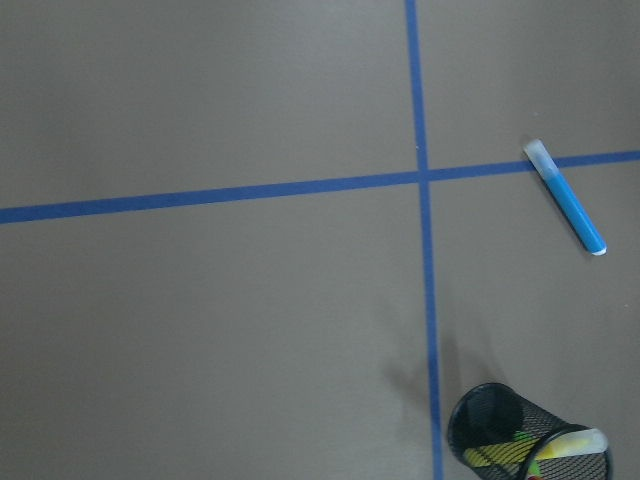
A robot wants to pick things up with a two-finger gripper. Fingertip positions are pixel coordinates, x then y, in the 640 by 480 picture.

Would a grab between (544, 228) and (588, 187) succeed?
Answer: Yes

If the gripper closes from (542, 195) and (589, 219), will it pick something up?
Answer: No

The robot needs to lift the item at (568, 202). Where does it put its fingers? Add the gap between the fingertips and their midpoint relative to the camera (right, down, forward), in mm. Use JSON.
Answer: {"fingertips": [[549, 215], [576, 190]], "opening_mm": 36, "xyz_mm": [220, -35, 419]}

